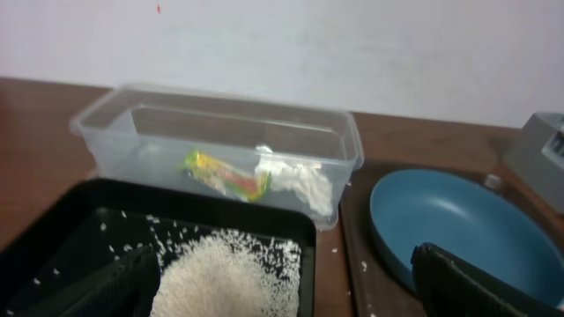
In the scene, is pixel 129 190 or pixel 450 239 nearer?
pixel 129 190

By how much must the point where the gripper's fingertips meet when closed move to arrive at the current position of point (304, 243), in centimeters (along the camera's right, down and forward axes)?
(2.4, 6.2, 22.9)

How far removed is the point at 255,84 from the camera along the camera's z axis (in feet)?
2.005

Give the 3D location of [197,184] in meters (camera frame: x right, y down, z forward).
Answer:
(-0.100, 0.029, 0.331)

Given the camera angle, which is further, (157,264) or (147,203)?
(147,203)

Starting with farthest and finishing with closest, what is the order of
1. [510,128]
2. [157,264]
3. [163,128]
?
[510,128] → [163,128] → [157,264]

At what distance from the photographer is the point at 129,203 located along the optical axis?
0.335 m

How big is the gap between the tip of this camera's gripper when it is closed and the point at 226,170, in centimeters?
22.8

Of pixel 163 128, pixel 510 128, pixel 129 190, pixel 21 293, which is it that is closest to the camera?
pixel 21 293

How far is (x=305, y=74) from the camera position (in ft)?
1.964

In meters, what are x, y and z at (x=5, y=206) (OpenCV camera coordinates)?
(-0.326, 0.055, 0.332)

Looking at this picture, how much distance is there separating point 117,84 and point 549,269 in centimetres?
75.6

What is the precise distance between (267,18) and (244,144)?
26.3 cm

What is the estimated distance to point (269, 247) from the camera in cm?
32.3

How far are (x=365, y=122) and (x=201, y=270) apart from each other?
0.453 meters

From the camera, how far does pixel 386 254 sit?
0.971 ft

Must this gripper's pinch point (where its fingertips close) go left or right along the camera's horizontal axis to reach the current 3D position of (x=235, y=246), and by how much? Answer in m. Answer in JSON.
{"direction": "left", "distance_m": 0.053}

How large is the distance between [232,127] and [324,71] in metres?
0.269

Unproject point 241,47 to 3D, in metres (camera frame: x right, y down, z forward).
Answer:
(-0.086, -0.221, 0.567)

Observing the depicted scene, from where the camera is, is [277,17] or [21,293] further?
[277,17]

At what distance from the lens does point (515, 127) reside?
2.227 ft

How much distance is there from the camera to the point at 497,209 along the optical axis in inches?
14.36

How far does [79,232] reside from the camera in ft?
1.017

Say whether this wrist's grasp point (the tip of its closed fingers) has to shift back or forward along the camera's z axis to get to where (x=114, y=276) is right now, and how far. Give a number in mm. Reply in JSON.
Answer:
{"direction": "back", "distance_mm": 21}

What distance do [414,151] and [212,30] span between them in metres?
0.450

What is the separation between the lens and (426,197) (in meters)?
0.400

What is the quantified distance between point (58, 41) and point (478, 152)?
0.859 metres
